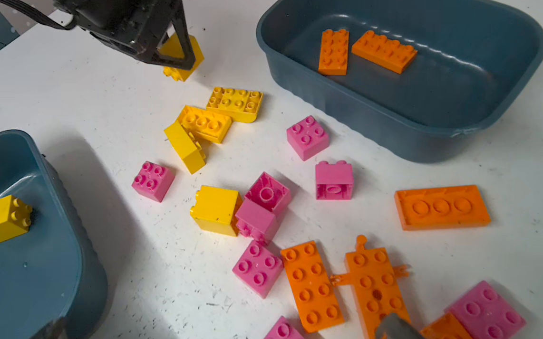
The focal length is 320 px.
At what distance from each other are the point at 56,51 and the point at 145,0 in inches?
14.03

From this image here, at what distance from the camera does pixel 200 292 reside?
0.29m

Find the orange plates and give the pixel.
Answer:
[312, 286]

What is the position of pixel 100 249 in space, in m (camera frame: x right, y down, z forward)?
(-0.179, 0.078, 0.318)

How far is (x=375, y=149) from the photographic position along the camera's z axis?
342 mm

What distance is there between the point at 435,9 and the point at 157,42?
0.957 feet

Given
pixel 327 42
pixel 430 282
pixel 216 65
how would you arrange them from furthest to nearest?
pixel 216 65, pixel 327 42, pixel 430 282

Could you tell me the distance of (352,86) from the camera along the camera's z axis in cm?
38.0

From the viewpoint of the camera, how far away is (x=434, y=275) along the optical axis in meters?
0.28

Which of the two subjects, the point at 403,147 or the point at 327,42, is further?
the point at 327,42

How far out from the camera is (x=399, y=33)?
0.40 metres

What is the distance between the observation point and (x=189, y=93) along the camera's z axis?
16.20 inches

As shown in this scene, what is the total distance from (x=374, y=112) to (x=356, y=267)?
12.2 cm

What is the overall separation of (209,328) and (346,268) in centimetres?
12.5

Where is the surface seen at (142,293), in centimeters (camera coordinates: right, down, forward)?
(-12.2, 10.9, 29.4)

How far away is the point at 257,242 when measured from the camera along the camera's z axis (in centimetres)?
29.1

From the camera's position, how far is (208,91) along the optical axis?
409 mm

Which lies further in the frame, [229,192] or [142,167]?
[142,167]
